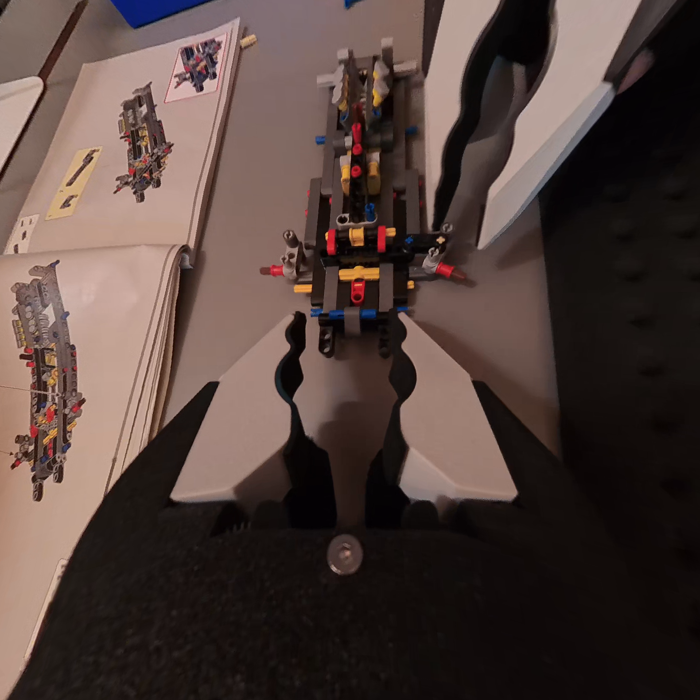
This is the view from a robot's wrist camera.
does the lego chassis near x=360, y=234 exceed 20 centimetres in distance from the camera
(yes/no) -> no
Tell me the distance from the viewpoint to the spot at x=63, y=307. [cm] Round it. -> 20 centimetres from the camera.
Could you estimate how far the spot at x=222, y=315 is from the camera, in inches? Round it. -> 8 inches.
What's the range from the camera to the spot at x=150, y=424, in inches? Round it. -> The camera is 7 inches from the spot at x=150, y=424.
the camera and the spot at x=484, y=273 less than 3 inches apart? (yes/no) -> no
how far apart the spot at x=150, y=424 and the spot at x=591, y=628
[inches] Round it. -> Best guess: 8 inches.
